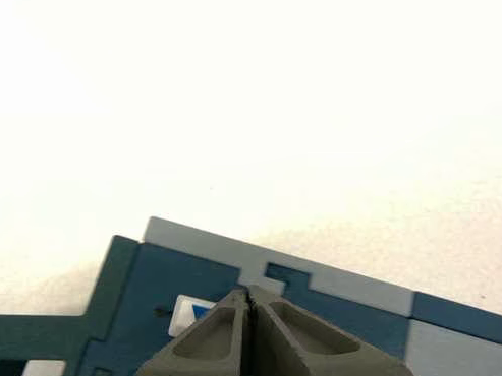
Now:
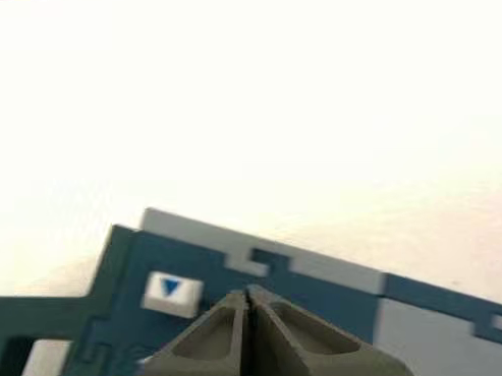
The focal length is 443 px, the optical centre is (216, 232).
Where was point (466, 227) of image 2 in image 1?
[493, 238]
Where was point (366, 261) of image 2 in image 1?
[387, 275]
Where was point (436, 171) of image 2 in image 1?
[460, 177]
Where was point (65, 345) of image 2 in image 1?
[61, 366]
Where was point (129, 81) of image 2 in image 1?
[134, 80]
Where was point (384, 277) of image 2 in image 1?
[413, 296]
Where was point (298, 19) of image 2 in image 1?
[313, 16]
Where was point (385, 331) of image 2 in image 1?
[415, 357]
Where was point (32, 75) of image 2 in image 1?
[32, 73]
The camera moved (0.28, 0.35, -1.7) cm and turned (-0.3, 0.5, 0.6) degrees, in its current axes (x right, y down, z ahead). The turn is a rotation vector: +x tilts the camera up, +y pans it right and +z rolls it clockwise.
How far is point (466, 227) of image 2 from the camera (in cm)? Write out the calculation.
Same point in image 1: (493, 238)
Lens distortion: small
Without the rotation = (493, 238) rotated by (0.3, -0.5, -0.6) degrees = (488, 233)
Disparity in x = 488 − 466 = 22 px
Pixels from centre = 488 − 216 = 272 px
Depth = (focal length × move right − pixels from centre × move ahead) ÷ disparity = (443 × 0.28 − 272 × (-1.7)) ÷ 22 = (124.04 − (-462.4)) ÷ 22 = 586.44 ÷ 22 = 26.7 cm
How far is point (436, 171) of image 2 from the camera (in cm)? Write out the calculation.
Same point in image 1: (460, 177)
Lens distortion: small
Without the rotation = (460, 177) rotated by (0.3, -0.5, -0.6) degrees = (455, 172)
Disparity in x = 455 − 436 = 19 px
Pixels from centre = 455 − 216 = 239 px
Depth = (focal length × move right − pixels from centre × move ahead) ÷ disparity = (443 × 0.28 − 239 × (-1.7)) ÷ 19 = (124.04 − (-406.3)) ÷ 19 = 530.34 ÷ 19 = 27.9 cm
